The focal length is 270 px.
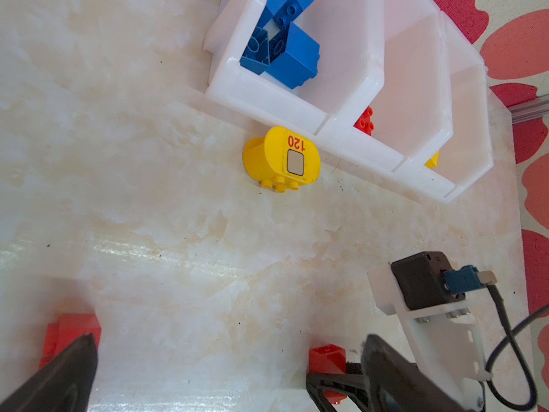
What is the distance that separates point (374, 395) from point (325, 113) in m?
0.199

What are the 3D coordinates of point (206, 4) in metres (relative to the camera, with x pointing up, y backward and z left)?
(0.166, -0.227, 0.060)

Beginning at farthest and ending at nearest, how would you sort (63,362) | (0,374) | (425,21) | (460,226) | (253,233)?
(460,226), (425,21), (253,233), (0,374), (63,362)

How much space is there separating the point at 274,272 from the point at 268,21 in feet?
0.680

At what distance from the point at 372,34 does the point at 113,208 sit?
242 millimetres

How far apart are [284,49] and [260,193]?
0.122 metres

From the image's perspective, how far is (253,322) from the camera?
0.231m

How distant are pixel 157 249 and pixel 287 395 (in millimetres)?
165

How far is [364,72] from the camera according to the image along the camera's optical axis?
232 mm

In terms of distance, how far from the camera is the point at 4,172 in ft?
0.427

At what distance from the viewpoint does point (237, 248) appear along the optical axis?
0.227 metres

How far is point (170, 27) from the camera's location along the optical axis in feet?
0.667

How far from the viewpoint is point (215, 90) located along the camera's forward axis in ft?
0.621

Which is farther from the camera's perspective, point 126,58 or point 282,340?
point 282,340

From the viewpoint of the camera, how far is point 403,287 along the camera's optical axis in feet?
0.696

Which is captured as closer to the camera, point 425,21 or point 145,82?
point 145,82

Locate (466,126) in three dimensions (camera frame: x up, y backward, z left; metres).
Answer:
(0.099, -0.405, -0.247)

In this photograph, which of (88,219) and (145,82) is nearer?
(88,219)

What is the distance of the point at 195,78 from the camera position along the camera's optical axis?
8.42 inches

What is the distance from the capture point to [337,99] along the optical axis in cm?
24.7

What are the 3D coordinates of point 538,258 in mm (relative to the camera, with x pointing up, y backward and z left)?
(-105, -724, -571)

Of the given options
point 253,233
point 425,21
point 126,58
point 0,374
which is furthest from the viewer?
point 425,21

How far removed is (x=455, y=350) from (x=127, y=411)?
0.713ft
